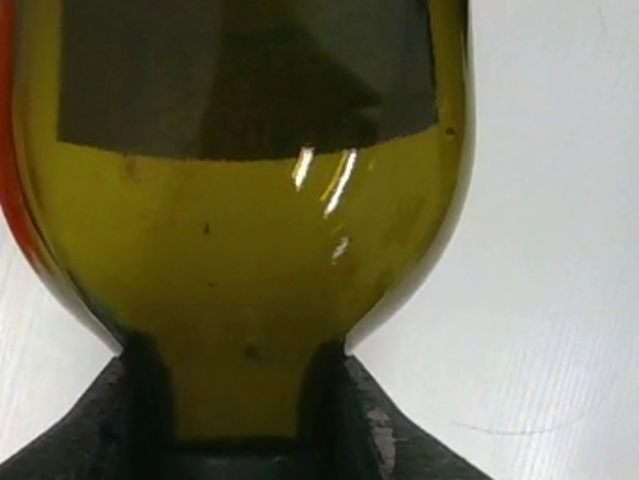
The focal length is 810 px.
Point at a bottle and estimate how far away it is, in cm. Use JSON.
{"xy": [233, 100], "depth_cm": 10.2}
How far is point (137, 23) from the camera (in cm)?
10.1
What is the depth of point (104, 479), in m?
0.089
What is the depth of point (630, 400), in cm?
37.9
